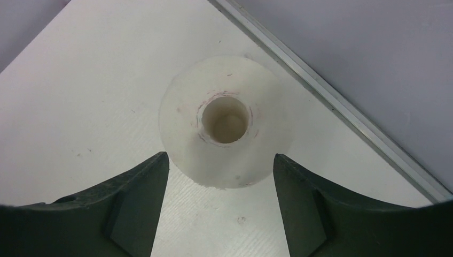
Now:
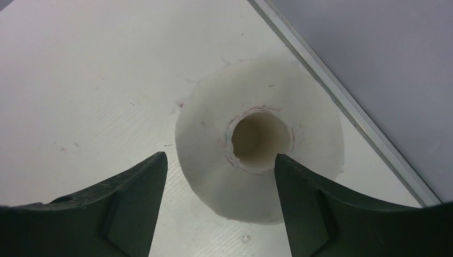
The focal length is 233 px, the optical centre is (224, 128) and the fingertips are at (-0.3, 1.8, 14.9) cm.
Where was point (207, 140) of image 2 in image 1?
[182, 124]
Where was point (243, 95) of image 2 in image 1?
[207, 84]
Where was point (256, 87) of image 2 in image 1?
[217, 77]
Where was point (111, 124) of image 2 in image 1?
[117, 129]
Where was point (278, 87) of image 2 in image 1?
[235, 75]
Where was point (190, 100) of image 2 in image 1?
[167, 94]
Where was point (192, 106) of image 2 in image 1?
[168, 98]
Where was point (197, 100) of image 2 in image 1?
[172, 93]
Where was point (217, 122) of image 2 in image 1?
[189, 109]
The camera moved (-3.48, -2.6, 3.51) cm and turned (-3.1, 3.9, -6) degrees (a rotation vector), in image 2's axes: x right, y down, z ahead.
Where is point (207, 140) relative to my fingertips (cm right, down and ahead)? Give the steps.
Match in image 1: (182, 124)
Lens distortion: small
Corrected for the turn = (182, 124) rotated by (3.1, -3.9, 6) degrees = (167, 106)
Shift in x = 167 - 207 = -40 px
Pixels from centre = 167 - 224 = -57 px
Depth = (focal length * move right - pixels from centre * move ahead) / shift = (233 * (-3.48) - (-57) * 3.51) / (-40) = (-810.84 - (-200.07)) / (-40) = -610.77 / (-40) = 15.3 cm
Right of the camera = (x - centre x) * depth / focal length = (207 - 224) * 15.3 / 233 = -1.1 cm
Down from the camera = (y - centre y) * depth / focal length = (140 - 128) * 15.3 / 233 = 0.8 cm
From the fingertips = (right, down, depth) - fingertips = (-1.1, 0.8, 15.3) - (-0.3, 1.8, 14.9) = (-0.8, -1.0, 0.4) cm
Between the fingers? maybe
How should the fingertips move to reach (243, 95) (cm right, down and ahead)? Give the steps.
Match in image 1: (207, 84)
Lens distortion: small
Corrected for the turn = (207, 84) rotated by (3.1, -3.9, 6) degrees = (196, 68)
Shift in x = 196 - 243 = -47 px
Pixels from centre = 196 - 224 = -28 px
Depth = (focal length * move right - pixels from centre * move ahead) / shift = (233 * (-3.48) - (-28) * 3.51) / (-47) = (-810.84 - (-98.28)) / (-47) = -712.56 / (-47) = 15.2 cm
Right of the camera = (x - centre x) * depth / focal length = (243 - 224) * 15.2 / 233 = 1.2 cm
Down from the camera = (y - centre y) * depth / focal length = (95 - 128) * 15.2 / 233 = -2.2 cm
From the fingertips = (right, down, depth) - fingertips = (1.2, -2.2, 15.2) - (-0.3, 1.8, 14.9) = (1.5, -4.0, 0.3) cm
Between the fingers? no
